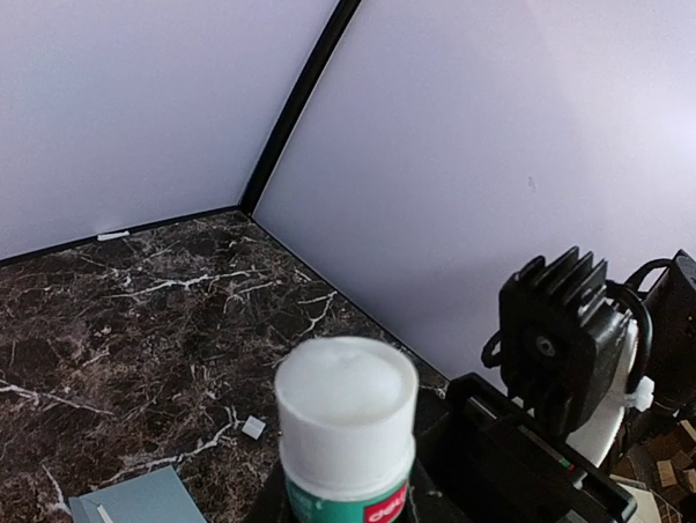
1. What distance separates point (376, 216) from the camera?
Roughly 0.817 metres.
2. Do you think point (483, 39) or point (245, 463) is closer to the camera?
Point (245, 463) is in front.
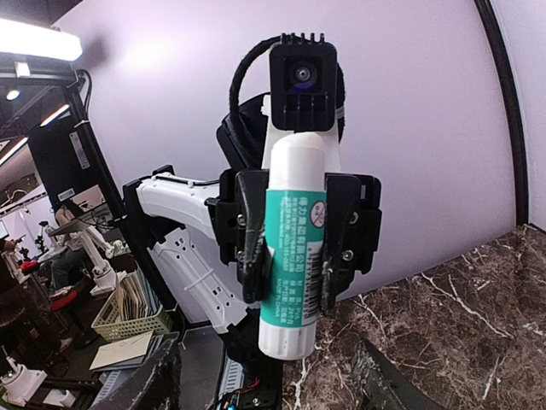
3. What distance separates point (506, 238) from the camera?
Roughly 0.562 metres.
4. Do you think point (100, 249) or point (208, 83) is closer to the camera?
Point (208, 83) is in front.
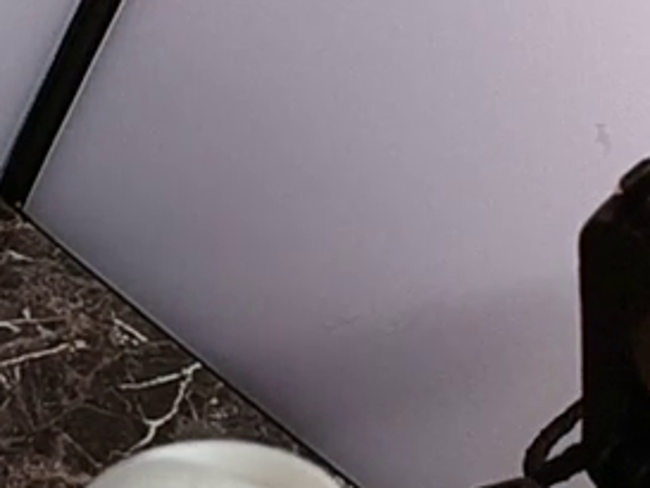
5. What distance separates point (48, 94) from the camera?
Roughly 0.867 metres.
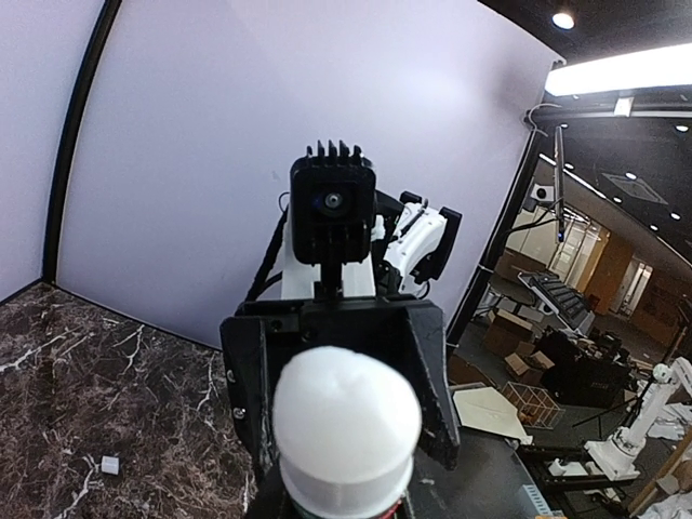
6. What distance separates point (29, 148) from the camera?
Roughly 0.560 metres.
